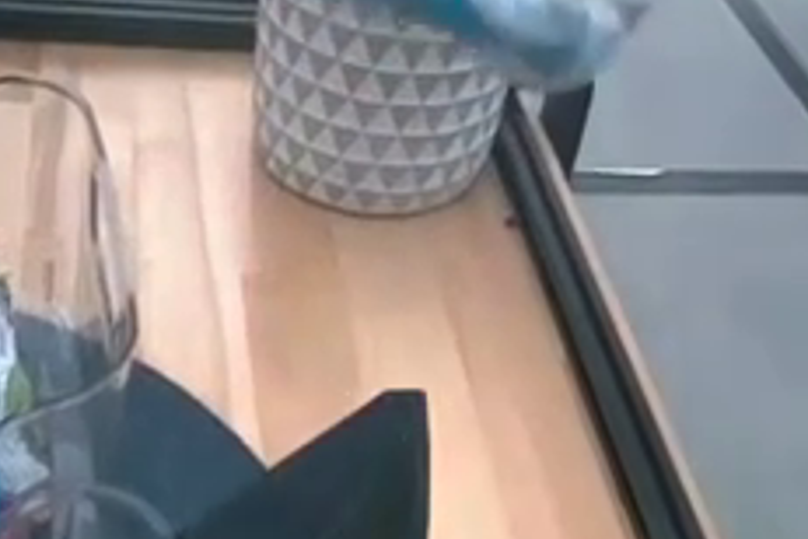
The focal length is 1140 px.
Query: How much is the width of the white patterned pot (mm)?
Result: 124 millimetres
